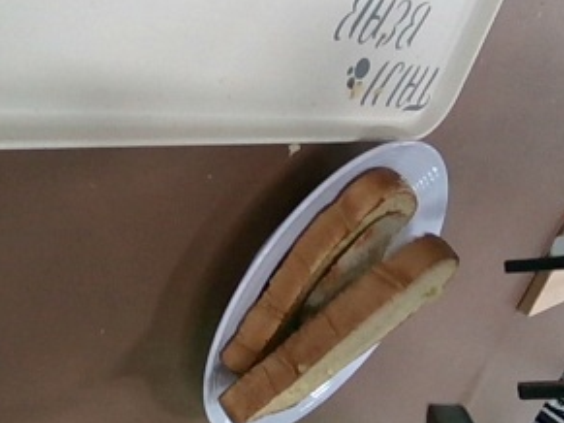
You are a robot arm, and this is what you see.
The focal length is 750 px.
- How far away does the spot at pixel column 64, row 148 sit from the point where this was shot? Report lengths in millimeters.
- 298 mm
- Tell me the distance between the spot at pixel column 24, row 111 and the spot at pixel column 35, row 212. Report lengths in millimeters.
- 50 mm
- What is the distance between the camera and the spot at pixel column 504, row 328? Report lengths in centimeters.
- 97.6 cm
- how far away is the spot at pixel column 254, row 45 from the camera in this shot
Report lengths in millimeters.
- 347 mm
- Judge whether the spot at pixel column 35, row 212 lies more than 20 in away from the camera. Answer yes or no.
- no
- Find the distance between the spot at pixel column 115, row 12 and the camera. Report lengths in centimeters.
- 27.8 cm
